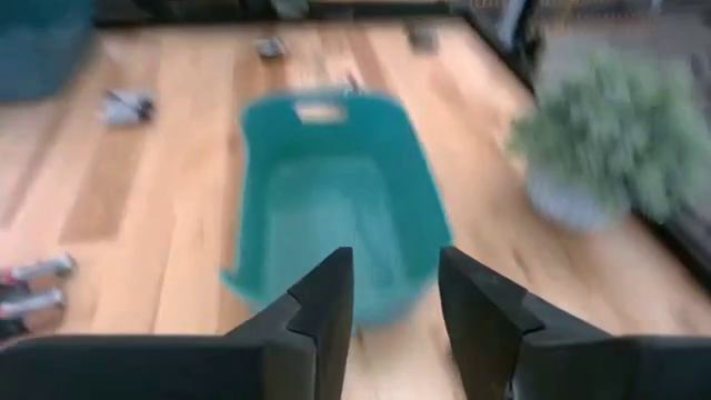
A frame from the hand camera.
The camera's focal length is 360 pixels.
The tray at (334,189) is how far from the camera?

about 14.0 in

The surface at (548,166) is how far from the camera?

about 11.4 in

The surface at (397,167) is how far from the camera?

about 13.5 in

The surface at (423,160) is how far from the camera?

about 11.0 in

The surface at (346,317) is how far from the camera?

about 3.5 in

The surface at (344,320) is how far from the camera?

about 3.4 in

Could you estimate how far the surface at (218,182) is from the camera?

about 14.0 in

Could you estimate how far the surface at (604,165) is from the camera?

about 10.4 in

